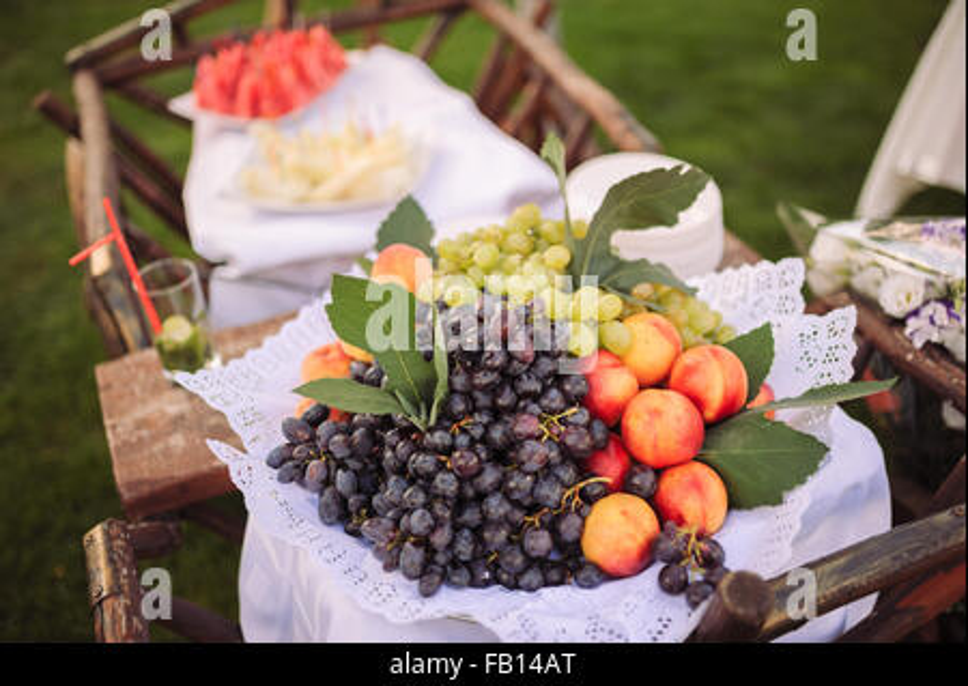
is the white lace doily located at <538, 609> closer than 200cm to the camera
A. No
B. Yes
-> B. Yes
is the fruit platter located at <538, 420> closer than 200cm to the camera
A. No
B. Yes
-> B. Yes
is the bunch of green grapes located at <530, 276> closer than 40cm to the camera
A. No
B. Yes
-> A. No
is the spot at pixel <775, 484> closer than 38cm to the camera
A. No
B. Yes
-> A. No
is the red straw located at <127, 263> closer than 46cm to the camera
A. No
B. Yes
-> A. No
